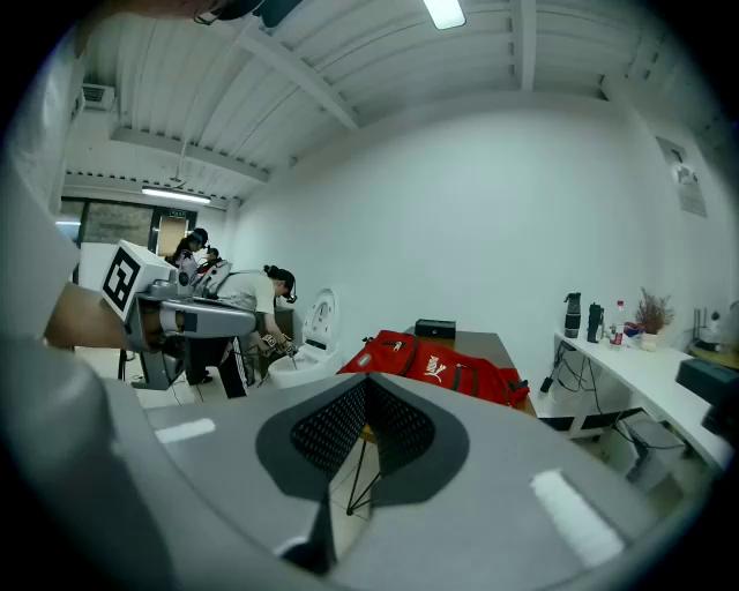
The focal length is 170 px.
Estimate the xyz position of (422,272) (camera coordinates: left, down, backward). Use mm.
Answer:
(-370, -132, -1213)

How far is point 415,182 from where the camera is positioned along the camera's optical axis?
4.008ft

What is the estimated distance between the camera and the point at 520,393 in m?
0.34

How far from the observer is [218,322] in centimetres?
14.6

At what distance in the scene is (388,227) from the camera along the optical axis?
1345mm

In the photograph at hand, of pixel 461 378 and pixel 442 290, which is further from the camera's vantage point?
pixel 442 290

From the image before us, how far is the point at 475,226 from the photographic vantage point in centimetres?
102.1

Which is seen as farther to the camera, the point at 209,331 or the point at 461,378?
the point at 461,378

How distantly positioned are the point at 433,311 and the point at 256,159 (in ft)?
10.82

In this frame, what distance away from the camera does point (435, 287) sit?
116.4 cm

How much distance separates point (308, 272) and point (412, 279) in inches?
44.70

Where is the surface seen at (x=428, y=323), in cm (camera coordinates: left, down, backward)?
(-36.1, 19.9, -103.3)

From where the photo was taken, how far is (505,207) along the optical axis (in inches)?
35.85

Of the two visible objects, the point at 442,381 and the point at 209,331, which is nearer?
the point at 209,331

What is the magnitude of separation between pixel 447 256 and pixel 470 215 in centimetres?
32.9

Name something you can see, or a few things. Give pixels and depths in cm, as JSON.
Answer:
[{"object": "backpack", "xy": [437, 363], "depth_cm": 44.6}]

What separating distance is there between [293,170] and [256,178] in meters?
0.91

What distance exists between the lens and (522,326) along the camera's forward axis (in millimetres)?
885
